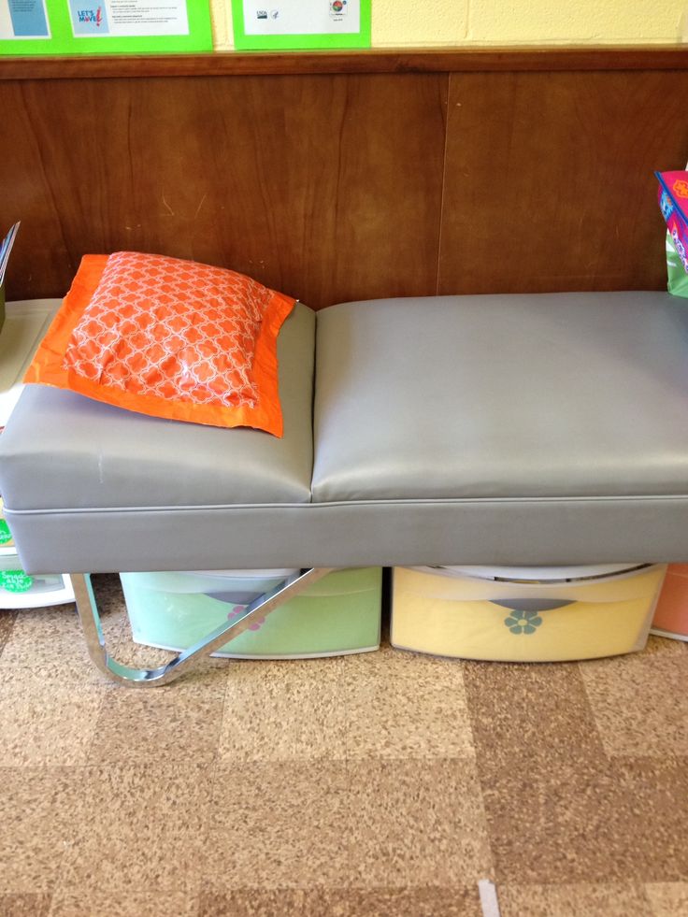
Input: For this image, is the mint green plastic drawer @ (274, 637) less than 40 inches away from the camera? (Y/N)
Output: N
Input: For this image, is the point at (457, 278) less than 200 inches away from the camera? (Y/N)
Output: Y
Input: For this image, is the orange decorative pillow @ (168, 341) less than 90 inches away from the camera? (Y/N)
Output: Y
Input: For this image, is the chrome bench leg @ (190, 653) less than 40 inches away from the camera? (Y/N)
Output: N
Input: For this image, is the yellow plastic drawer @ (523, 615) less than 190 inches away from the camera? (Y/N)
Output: Y
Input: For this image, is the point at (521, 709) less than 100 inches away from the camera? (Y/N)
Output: Y
